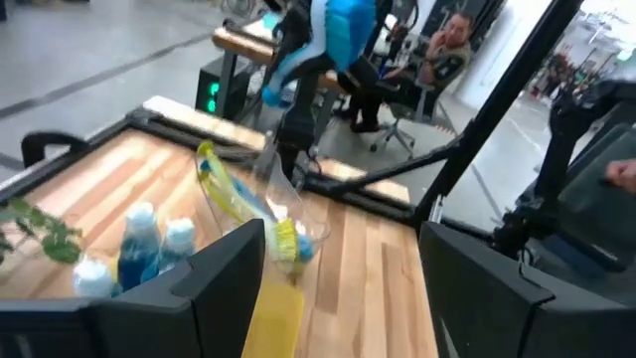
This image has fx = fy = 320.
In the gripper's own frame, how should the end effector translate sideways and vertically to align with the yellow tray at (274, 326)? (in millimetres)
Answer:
The in-plane displacement from the gripper axis to the yellow tray at (274, 326) amounts to 79 millimetres to the left and 312 millimetres down.
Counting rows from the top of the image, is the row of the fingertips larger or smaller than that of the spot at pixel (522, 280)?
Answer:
The row number is smaller for the fingertips.
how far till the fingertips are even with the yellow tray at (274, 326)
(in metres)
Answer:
The remaining forward travel before the fingers are even with the yellow tray at (274, 326) is 0.280 metres.
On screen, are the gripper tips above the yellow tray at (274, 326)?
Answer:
Yes.
